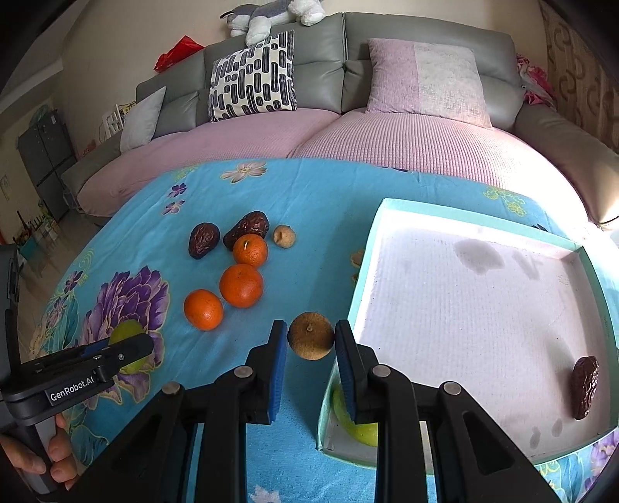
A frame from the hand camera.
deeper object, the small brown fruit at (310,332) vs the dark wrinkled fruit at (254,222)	dark wrinkled fruit
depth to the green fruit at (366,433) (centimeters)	9.9
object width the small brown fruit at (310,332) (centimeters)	2.5
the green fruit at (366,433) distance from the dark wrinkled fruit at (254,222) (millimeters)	217
